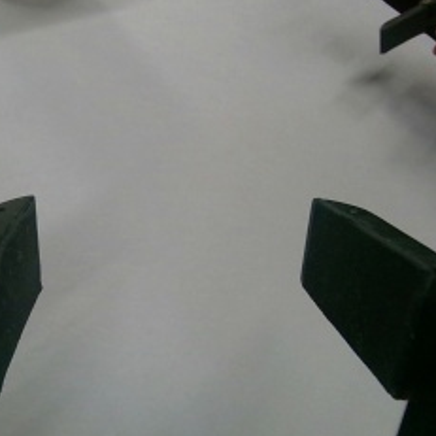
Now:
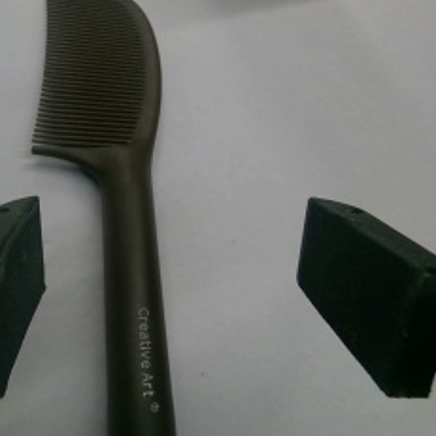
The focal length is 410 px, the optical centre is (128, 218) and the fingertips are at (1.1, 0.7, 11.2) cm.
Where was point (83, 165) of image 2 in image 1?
out of view
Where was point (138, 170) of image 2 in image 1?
out of view
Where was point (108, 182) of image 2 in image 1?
out of view
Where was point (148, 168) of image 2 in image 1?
out of view
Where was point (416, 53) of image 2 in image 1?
[184, 56]
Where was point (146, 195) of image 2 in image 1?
out of view
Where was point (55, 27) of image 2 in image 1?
out of view
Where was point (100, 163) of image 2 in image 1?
out of view
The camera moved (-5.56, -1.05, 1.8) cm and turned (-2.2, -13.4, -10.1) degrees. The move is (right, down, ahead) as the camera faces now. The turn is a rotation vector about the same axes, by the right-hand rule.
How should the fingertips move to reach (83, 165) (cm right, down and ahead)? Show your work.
In image 1: out of view, so can't triangulate
Depth ≈ 15.7 cm
Right of the camera = (x − centre x) × depth / focal length = (83 − 128) × 15.7 / 410 = -1.7 cm
Down from the camera = (y − centre y) × depth / focal length = (165 − 218) × 15.7 / 410 = -2.0 cm
Offset = (right, down, depth) − fingertips = (-1.7, -2.0, 15.7) − (1.1, 0.7, 11.2) = (-2.8, -2.7, 4.5) cm
Between the fingers? no
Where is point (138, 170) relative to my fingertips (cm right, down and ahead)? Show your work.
In image 1: out of view, so can't triangulate
Depth ≈ 15.5 cm
Right of the camera = (x − centre x) × depth / focal length = (138 − 128) × 15.5 / 410 = 0.4 cm
Down from the camera = (y − centre y) × depth / focal length = (170 − 218) × 15.5 / 410 = -1.8 cm
Offset = (right, down, depth) − fingertips = (0.4, -1.8, 15.5) − (1.1, 0.7, 11.2) = (-0.7, -2.5, 4.3) cm
Between the fingers? no
